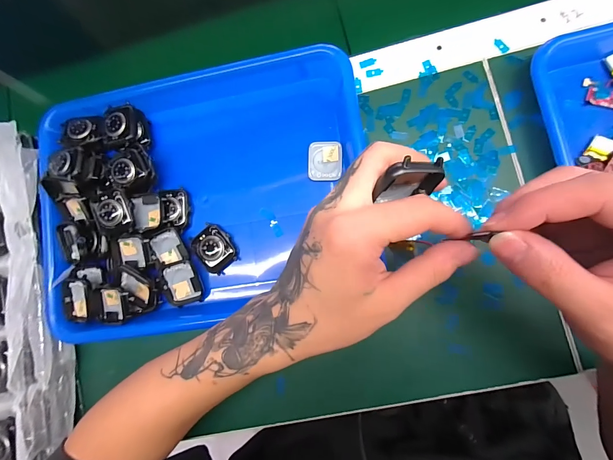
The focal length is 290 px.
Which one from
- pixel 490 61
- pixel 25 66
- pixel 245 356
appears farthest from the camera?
pixel 25 66

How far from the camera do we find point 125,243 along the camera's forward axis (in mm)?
297

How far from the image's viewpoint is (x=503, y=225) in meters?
0.14

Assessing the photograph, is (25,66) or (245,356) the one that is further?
(25,66)

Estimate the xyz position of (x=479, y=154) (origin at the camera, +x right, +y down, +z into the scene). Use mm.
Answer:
(167, -73, 282)

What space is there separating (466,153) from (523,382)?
21.2 centimetres

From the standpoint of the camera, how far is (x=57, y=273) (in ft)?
0.99

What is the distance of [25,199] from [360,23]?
20.76 inches

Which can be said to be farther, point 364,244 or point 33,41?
point 33,41

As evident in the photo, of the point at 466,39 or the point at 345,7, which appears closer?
the point at 466,39

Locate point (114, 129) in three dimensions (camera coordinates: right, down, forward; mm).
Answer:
(-194, -102, 297)

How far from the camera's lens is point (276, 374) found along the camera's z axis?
28.8 centimetres

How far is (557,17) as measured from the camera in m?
0.28

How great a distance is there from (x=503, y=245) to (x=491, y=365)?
18.6 centimetres

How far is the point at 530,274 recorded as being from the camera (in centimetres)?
13.9

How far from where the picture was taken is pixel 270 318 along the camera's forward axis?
175 mm

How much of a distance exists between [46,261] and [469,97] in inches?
17.81

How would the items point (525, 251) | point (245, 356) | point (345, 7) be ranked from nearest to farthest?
point (525, 251)
point (245, 356)
point (345, 7)

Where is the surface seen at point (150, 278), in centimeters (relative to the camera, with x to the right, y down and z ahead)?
(-15.5, 4.8, 29.1)

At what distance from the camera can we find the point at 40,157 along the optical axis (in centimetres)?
30.7

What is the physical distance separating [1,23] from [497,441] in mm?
1322

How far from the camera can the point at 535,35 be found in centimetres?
28.3

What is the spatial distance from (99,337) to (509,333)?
0.39 m
